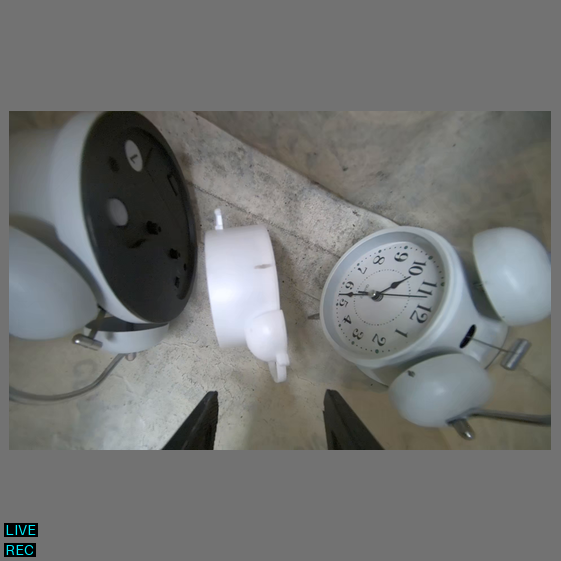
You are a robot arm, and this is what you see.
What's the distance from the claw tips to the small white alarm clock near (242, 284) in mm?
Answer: 58mm
